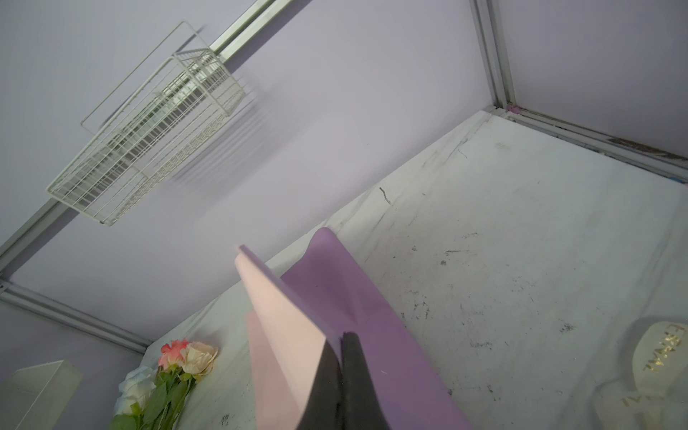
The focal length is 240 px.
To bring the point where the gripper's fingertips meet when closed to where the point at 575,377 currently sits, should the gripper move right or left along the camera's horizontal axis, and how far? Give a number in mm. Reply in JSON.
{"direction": "right", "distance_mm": 218}

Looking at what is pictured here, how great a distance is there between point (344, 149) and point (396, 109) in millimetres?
140

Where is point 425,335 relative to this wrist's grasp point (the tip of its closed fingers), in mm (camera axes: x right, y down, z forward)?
(113, 106, 221)

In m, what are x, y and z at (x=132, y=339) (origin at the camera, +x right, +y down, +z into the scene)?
(-0.625, 0.370, 0.727)

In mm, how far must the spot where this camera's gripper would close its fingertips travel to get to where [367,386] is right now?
29

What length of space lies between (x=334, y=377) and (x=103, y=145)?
58.8cm

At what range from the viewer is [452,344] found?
11.55 inches

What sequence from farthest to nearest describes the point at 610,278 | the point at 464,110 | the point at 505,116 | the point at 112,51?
the point at 464,110
the point at 505,116
the point at 112,51
the point at 610,278

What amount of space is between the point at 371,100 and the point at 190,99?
13.82 inches

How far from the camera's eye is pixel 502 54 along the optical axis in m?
0.485

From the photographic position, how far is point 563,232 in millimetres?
302

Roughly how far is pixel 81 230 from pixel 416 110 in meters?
0.806

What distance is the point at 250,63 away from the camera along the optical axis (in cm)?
44.7

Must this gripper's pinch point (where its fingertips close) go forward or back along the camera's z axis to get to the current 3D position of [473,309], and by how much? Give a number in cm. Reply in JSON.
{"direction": "forward", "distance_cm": 21.0}

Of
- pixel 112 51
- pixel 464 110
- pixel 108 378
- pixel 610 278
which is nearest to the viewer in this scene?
pixel 610 278

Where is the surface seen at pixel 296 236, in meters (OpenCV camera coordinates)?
(-0.115, 0.071, 0.651)

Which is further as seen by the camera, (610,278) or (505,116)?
(505,116)

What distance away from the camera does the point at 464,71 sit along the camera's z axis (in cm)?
51.9

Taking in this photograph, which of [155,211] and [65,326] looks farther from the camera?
[65,326]

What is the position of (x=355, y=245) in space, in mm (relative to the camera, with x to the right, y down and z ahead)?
(33, 72, 495)

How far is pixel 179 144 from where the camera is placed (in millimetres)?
478

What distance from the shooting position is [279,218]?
2.025 feet

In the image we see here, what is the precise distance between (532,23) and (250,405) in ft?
2.475

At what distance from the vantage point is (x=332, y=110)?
513mm

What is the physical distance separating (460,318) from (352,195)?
0.371 meters

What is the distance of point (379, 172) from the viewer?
1.965 feet

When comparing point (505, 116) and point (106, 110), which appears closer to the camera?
point (106, 110)
